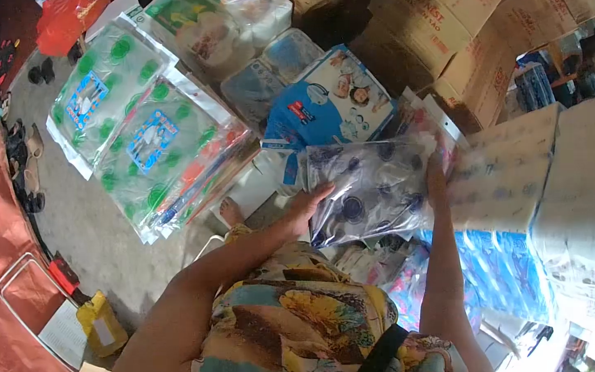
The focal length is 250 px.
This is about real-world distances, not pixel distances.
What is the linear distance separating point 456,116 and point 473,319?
686 mm

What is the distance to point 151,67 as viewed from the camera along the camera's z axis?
0.41 meters

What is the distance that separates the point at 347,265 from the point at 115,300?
4.503 feet

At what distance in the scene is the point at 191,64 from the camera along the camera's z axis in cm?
71.7

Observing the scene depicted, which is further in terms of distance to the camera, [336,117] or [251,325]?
[336,117]

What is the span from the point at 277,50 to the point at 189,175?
0.59 metres

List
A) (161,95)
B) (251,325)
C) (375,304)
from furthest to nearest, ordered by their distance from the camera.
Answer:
(161,95) → (375,304) → (251,325)

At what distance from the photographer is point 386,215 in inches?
20.95

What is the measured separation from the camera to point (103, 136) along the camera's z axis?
412 mm

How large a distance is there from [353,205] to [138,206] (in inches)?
17.35

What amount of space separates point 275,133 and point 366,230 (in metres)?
0.30

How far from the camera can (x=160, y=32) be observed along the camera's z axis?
71.7 cm

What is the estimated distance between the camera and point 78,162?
0.41 meters

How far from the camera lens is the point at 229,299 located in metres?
0.26

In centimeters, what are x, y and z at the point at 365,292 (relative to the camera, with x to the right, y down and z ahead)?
(8.3, 12.8, 27.6)

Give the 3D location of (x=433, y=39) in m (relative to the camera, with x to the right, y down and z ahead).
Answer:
(0.394, -0.396, 0.542)

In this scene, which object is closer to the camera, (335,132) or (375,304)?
(375,304)

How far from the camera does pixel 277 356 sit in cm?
16.7

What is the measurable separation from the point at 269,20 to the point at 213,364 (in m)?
0.93

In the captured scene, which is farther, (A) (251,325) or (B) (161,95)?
(B) (161,95)

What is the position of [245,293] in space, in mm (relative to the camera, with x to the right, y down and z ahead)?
(-56, 120, 260)

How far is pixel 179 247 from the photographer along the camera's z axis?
1187mm

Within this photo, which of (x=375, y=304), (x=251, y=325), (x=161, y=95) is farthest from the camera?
(x=161, y=95)
